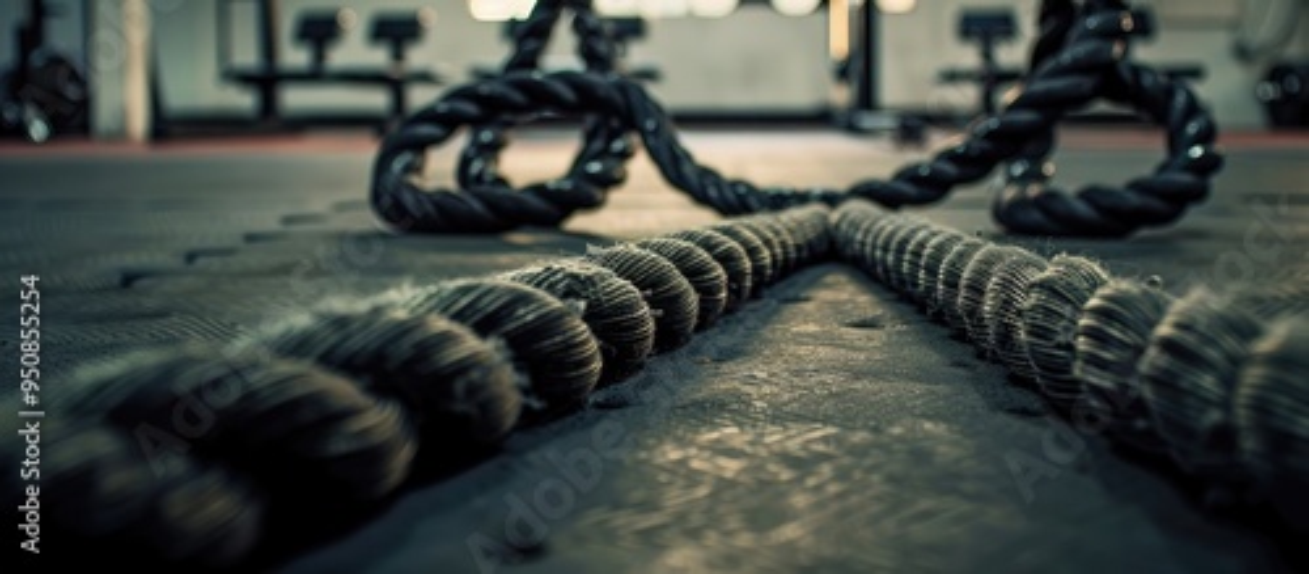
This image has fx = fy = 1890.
depth to the thick twisted rope at pixel (378,389): 83.2 centimeters
